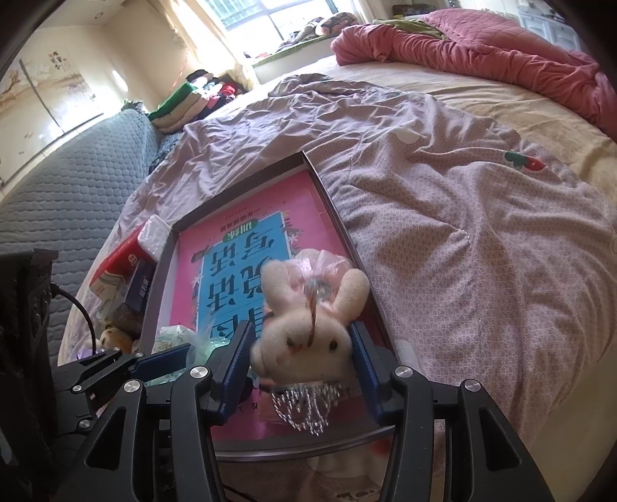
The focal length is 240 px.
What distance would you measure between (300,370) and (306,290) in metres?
0.05

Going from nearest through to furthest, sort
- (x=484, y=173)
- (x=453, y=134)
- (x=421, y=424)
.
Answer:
(x=421, y=424) < (x=484, y=173) < (x=453, y=134)

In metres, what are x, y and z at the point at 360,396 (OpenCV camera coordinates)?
(0.034, 0.079, 0.125)

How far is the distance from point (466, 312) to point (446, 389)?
0.08 m

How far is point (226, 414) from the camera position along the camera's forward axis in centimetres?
6.3

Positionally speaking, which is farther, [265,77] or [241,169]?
[265,77]

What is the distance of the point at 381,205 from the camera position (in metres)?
0.20

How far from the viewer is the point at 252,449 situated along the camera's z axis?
12.5cm

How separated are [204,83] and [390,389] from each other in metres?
2.52

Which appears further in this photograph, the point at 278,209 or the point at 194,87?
the point at 194,87

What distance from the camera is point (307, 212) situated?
246 millimetres

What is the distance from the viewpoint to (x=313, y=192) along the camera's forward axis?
261mm

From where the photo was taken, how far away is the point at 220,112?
1.25 metres

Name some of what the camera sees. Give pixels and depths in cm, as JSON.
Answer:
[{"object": "beaded silver fringe", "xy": [304, 405], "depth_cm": 9.4}]

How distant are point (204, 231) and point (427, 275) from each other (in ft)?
0.93

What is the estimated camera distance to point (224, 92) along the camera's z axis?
5.381ft

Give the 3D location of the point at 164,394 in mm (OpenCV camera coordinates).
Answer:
(-48, 45, 64)

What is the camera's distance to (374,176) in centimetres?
21.5
